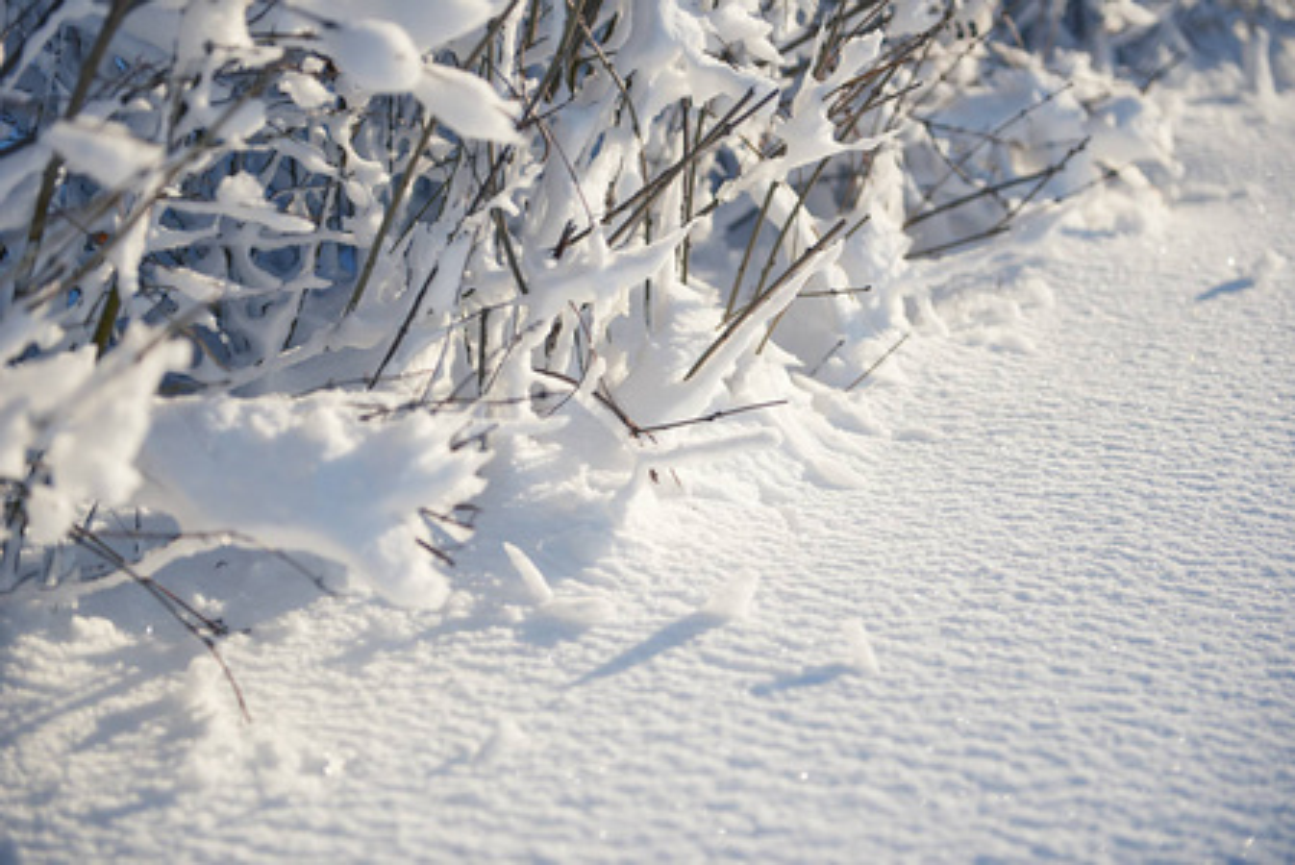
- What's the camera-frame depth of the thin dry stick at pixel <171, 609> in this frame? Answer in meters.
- It's roughly 1.150 meters from the lens.
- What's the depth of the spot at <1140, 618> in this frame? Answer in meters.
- It's roughly 1.258 meters from the lens.
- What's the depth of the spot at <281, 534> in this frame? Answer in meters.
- It's roughly 1.039 meters from the lens.
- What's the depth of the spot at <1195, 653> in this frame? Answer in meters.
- It's roughly 1.222 meters from the lens.
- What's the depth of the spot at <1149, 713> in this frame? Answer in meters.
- It's roughly 1.158 meters from the lens.
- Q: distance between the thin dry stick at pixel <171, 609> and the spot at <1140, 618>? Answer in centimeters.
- Somewhere around 75.5 centimeters.
